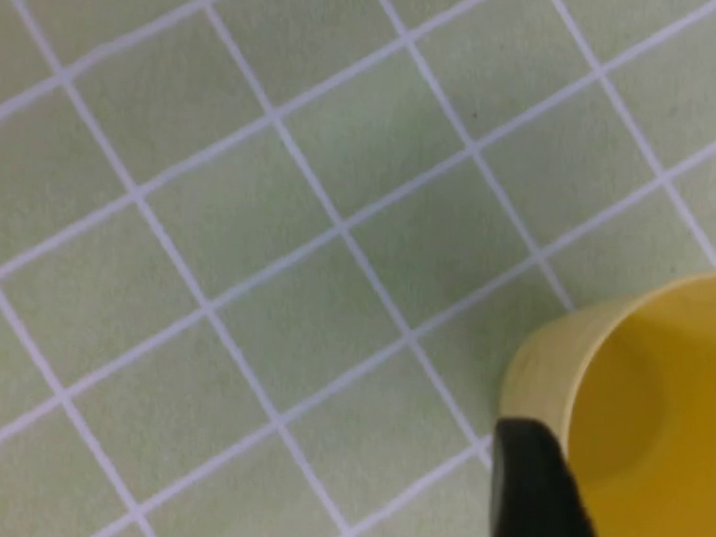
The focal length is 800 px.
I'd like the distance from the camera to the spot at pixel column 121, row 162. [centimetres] 25.0 centimetres
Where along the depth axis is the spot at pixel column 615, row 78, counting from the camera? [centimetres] 26.8 centimetres
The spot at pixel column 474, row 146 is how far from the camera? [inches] 10.3 inches
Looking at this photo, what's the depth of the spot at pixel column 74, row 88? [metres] 0.251 metres
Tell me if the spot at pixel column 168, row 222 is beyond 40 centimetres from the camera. No
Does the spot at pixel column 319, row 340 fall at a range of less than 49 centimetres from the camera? Yes
